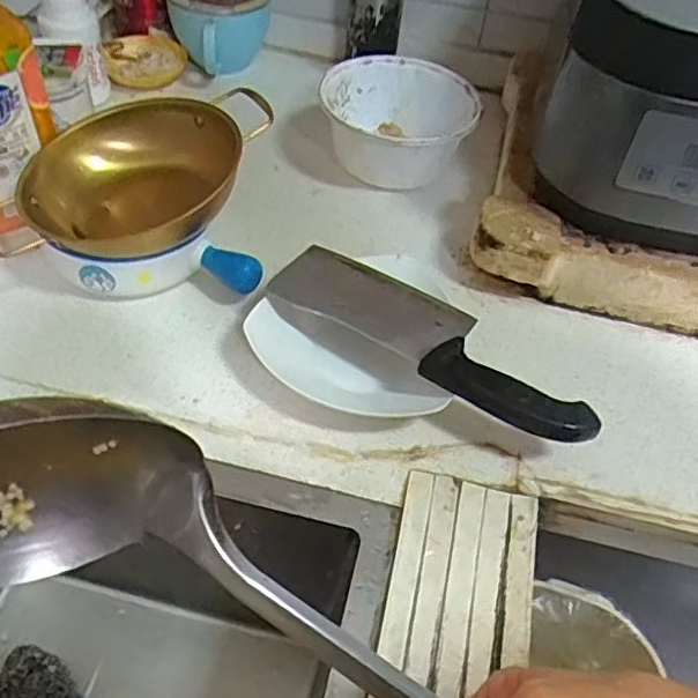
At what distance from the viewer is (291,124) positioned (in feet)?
2.61

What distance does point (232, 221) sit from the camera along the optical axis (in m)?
0.66

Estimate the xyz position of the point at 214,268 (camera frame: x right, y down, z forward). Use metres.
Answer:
(-0.117, -0.070, 0.591)

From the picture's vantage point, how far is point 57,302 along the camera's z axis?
58.0 centimetres

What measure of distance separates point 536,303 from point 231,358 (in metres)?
0.28

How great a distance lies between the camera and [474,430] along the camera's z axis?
0.53 m

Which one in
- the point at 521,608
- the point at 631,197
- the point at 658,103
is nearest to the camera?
the point at 521,608

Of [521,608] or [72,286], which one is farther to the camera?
[72,286]

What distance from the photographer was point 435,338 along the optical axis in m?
0.52

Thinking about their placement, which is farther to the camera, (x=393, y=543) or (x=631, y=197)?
(x=631, y=197)

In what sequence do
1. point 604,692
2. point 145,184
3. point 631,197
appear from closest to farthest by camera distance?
point 604,692 → point 631,197 → point 145,184

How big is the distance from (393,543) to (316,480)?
0.237 ft

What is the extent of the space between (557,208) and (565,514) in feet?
0.90

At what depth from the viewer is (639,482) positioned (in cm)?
51.5

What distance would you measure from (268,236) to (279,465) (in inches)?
10.25

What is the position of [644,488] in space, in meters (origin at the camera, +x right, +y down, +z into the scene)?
(0.222, 0.105, 0.513)

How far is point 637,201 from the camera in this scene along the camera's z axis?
1.809ft

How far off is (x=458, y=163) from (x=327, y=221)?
0.17 meters

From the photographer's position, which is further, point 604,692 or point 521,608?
point 521,608

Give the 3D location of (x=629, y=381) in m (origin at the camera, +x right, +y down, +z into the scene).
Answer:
(0.237, 0.028, 0.576)

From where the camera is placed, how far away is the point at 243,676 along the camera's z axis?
0.62 m

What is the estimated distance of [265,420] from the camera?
52.6 cm

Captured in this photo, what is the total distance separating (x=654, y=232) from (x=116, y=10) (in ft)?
2.29
